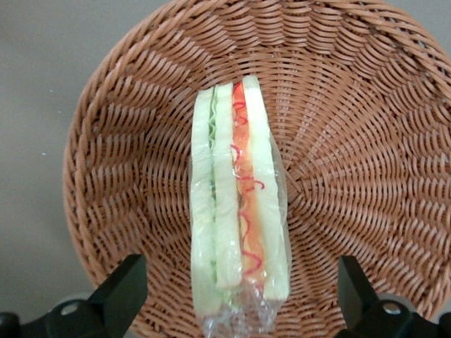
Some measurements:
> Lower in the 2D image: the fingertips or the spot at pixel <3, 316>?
the spot at pixel <3, 316>
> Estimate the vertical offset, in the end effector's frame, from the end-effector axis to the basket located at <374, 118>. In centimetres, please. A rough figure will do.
up: 7 centimetres
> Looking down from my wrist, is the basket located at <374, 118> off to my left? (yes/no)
no
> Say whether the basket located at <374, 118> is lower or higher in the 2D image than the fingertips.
higher
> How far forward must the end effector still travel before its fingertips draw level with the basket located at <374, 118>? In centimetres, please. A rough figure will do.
about 10 centimetres
